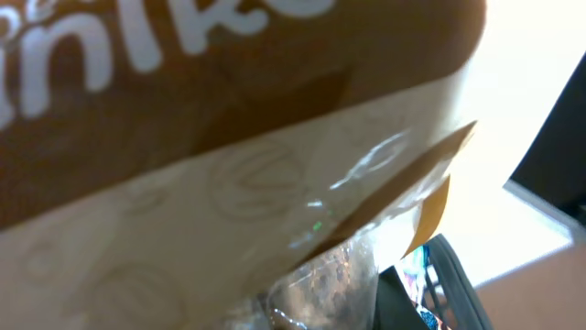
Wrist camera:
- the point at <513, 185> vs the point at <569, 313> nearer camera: point at <513, 185>
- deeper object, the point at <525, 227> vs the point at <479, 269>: point at <479, 269>
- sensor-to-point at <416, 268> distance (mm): 455
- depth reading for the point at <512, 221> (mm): 643
